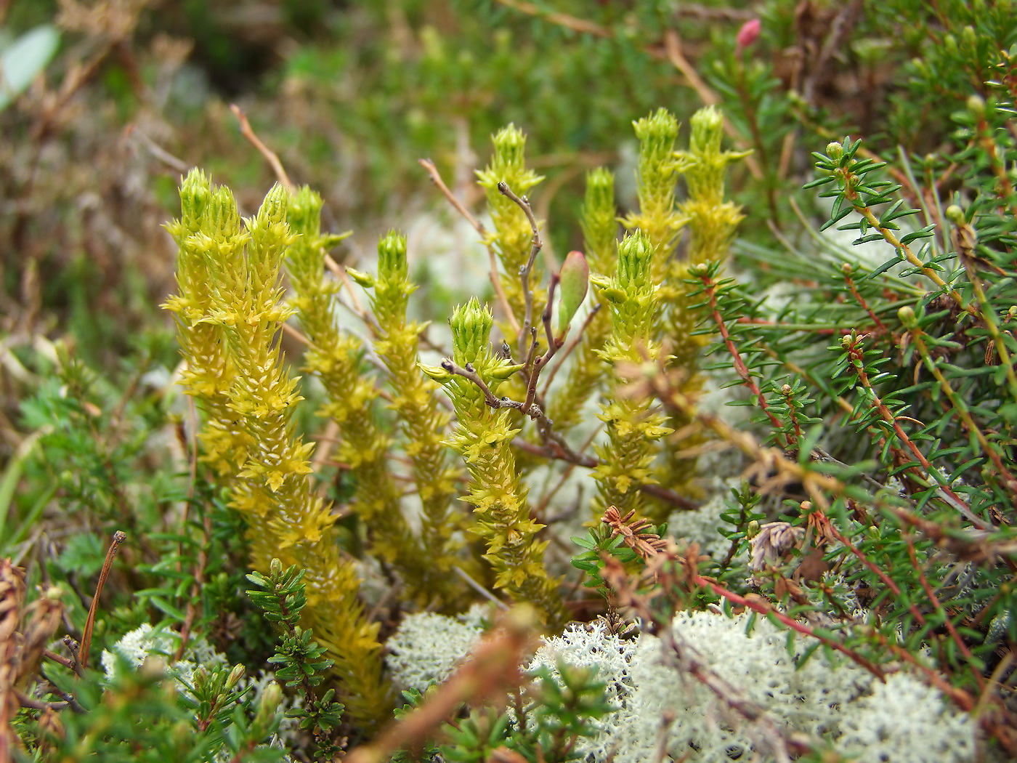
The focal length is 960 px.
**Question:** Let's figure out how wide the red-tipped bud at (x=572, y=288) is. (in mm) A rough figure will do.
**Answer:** 4

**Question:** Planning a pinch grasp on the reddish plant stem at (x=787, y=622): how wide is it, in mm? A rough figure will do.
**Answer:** 1

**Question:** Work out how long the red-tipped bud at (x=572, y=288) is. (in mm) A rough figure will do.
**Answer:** 12

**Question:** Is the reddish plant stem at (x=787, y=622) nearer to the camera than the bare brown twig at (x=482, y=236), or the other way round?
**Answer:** reddish plant stem

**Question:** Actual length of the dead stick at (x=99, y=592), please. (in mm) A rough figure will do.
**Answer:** 21

